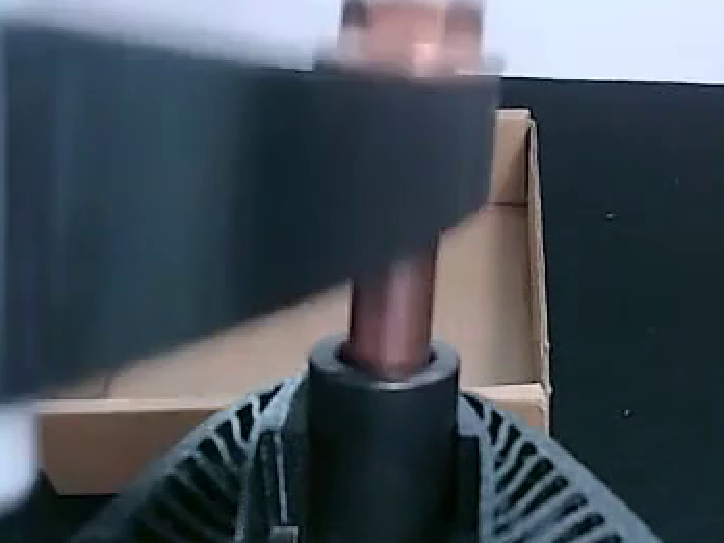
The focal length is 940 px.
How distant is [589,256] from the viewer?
0.370m

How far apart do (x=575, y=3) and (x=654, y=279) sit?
0.142 meters

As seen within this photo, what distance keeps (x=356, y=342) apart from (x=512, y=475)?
24 mm

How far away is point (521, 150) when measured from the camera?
14.15 inches

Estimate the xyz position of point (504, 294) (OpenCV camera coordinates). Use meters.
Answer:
(0.053, 0.009, 0.349)

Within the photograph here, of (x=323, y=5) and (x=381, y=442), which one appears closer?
(x=381, y=442)

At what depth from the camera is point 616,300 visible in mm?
348

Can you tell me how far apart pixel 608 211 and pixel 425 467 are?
0.962ft

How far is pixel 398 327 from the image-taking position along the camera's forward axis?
0.371 ft

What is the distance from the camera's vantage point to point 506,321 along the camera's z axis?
33.8 cm

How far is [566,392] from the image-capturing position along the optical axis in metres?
0.318

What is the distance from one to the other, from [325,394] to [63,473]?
21.7 centimetres

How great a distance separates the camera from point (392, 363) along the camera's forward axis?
11.4 cm

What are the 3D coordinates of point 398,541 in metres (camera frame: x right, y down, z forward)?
(0.005, 0.033, 0.118)

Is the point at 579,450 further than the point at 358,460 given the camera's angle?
Yes

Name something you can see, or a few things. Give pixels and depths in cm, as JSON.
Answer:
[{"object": "sleeve", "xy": [383, 481], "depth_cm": 11.5}]

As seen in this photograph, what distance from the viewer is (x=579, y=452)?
0.299m

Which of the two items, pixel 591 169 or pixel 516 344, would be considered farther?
pixel 591 169
